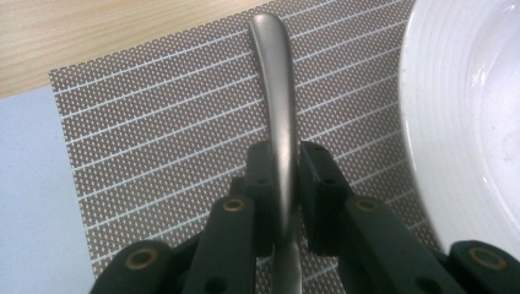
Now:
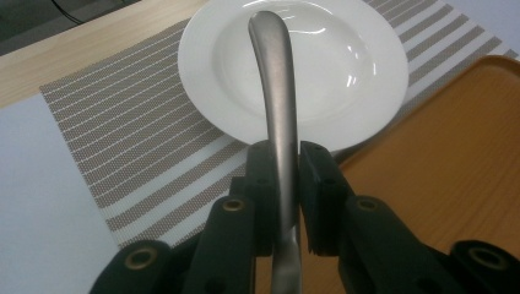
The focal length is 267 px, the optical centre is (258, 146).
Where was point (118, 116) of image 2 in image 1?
[204, 184]
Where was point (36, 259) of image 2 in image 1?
out of view
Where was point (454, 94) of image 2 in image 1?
out of view
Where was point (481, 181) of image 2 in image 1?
out of view
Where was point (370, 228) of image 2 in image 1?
on the gripper
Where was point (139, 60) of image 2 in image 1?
[259, 48]
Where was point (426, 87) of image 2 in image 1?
out of view
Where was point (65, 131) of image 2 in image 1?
[88, 197]
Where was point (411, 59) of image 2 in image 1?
out of view
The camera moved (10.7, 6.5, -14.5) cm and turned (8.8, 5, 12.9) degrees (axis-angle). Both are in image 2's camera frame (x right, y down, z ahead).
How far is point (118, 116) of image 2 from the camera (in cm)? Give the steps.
In image 1: (204, 184)
Lens distortion: small
With the camera's turn undone = (204, 184) rotated by (-8.8, -5, -12.9) degrees = (192, 243)
Shift in y = 243 − 116 = 127 px
Pixels from centre = 243 − 146 = 97 px
Depth = (focal length × move down − pixels from centre × move ahead) ÷ shift = (267 × 6.5 − 97 × (-14.5)) ÷ 127 = (1735.5 − (-1406.5)) ÷ 127 = 3142 ÷ 127 = 24.7 cm
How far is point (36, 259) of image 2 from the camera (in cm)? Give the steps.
In image 1: out of view, so can't triangulate
Depth by eye ≈ 19.1 cm
